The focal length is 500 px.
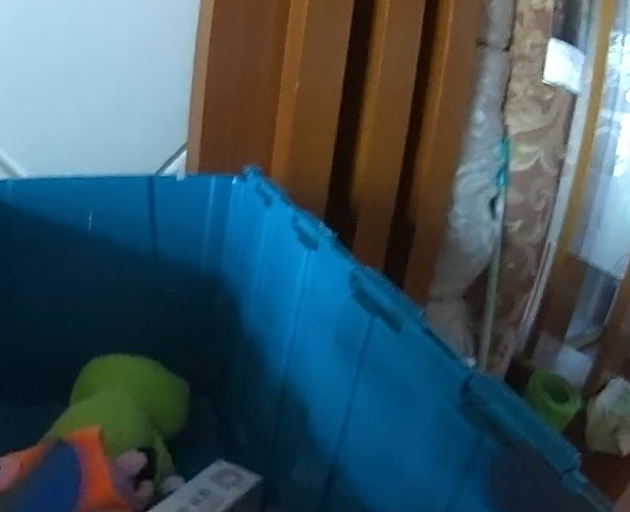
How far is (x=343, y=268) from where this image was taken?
13.06 inches

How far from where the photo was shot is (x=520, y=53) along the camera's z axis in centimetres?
97.6

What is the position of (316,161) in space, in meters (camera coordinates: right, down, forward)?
(0.003, -0.155, 0.808)

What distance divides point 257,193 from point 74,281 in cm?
25.9

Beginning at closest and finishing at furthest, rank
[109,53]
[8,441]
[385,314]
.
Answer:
[385,314]
[8,441]
[109,53]

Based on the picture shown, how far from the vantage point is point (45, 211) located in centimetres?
52.5

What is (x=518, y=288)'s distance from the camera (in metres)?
1.21

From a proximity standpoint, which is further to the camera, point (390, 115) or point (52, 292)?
point (390, 115)

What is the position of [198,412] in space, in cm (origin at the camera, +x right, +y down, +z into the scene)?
(-15.2, 20.2, 61.5)

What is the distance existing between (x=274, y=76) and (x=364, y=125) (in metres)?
0.19

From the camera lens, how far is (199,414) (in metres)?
0.61

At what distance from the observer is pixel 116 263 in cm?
57.7

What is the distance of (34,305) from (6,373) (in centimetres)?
11.0

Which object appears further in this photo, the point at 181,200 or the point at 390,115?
the point at 390,115

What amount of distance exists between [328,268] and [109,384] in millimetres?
311

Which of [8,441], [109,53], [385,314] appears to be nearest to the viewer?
[385,314]

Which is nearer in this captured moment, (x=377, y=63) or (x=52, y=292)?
(x=52, y=292)

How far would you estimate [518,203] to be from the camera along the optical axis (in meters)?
1.10

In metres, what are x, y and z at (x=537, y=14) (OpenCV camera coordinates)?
(0.492, -0.541, 0.934)

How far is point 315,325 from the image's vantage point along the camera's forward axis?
1.206 feet

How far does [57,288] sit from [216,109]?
1.132 feet

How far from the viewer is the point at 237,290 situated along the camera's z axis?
21.29 inches

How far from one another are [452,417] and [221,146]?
601 mm
